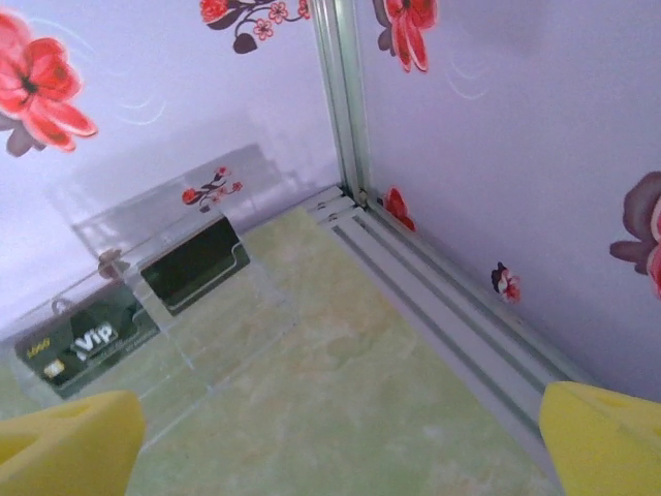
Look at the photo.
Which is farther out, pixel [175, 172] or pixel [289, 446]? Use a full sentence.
Of pixel [175, 172] and pixel [289, 446], the one with the larger depth is pixel [175, 172].
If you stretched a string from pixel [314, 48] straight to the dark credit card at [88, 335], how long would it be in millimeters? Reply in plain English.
Straight-line distance, pixel [314, 48] to the dark credit card at [88, 335]: 354 mm.
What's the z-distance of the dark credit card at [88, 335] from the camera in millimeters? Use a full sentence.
Seen from the camera, the dark credit card at [88, 335] lies at a depth of 310 mm.
